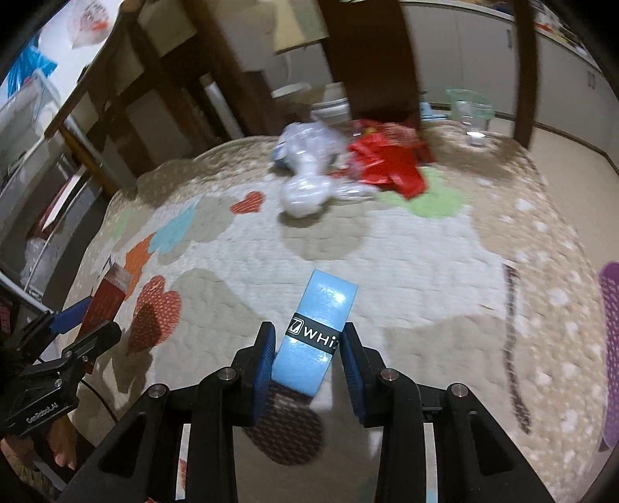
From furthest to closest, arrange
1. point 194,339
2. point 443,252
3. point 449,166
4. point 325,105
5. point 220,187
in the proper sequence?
point 325,105
point 220,187
point 449,166
point 194,339
point 443,252

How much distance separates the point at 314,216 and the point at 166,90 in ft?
0.93

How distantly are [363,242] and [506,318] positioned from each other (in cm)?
12.5

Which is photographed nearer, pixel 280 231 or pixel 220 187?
pixel 280 231

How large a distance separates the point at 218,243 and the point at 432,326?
0.21 m

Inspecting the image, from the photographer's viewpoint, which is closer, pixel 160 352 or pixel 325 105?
pixel 160 352

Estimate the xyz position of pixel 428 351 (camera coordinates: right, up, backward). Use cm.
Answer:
(7.5, -5.1, -12.4)

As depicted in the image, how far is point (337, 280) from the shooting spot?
0.12m

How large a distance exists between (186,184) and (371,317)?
0.37 metres

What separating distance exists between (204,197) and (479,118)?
1.402 feet

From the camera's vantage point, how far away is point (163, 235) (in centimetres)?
29.2

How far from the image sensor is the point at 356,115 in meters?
0.24

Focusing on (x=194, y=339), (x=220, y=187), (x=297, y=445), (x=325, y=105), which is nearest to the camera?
(x=297, y=445)

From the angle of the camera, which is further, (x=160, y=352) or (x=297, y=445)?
(x=160, y=352)

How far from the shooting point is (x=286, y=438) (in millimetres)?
117

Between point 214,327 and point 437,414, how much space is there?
17.1 cm

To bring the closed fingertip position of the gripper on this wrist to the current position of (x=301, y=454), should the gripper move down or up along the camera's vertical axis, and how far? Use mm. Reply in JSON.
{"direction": "down", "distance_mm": 74}

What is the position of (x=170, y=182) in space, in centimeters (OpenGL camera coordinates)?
(-25.1, 15.9, -37.2)

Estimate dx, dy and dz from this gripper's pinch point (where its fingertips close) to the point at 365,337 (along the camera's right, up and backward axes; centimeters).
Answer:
(3.7, -0.8, -1.3)

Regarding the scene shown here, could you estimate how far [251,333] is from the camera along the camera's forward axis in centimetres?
16.9

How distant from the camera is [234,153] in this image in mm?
311

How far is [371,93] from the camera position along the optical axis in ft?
0.69

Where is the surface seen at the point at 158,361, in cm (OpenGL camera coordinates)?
(-13.5, -8.7, -17.6)

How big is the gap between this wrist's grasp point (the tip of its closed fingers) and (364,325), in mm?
41

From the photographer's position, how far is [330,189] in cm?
20.0

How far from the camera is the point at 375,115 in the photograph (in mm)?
235

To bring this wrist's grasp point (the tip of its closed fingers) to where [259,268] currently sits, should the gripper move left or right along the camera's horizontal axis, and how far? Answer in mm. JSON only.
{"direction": "left", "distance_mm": 40}
